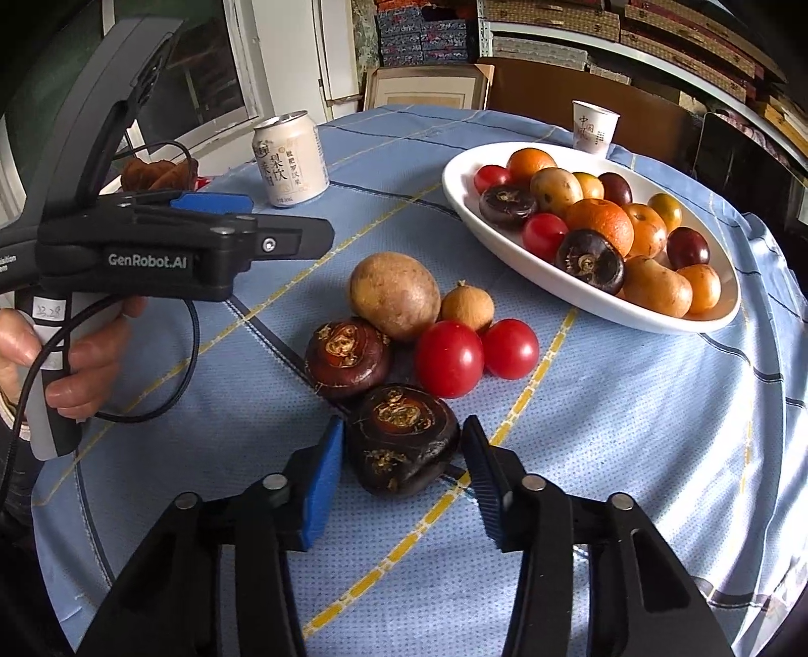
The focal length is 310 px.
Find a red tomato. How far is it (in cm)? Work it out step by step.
Pixel: (450, 361)
Endpoints: (449, 321), (449, 397)
Size in pixels = 397 - 321 = 76 px
True size ≈ 3.1 cm
Distance = focal length × true size / size in pixels = 310 × 3.1 / 76 = 12.6 cm
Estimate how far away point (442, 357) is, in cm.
12.1
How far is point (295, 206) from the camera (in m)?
0.273
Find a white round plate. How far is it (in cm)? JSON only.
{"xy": [458, 174], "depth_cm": 21.6}
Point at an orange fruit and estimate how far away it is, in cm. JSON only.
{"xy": [599, 215], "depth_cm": 14.7}
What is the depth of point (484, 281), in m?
0.183
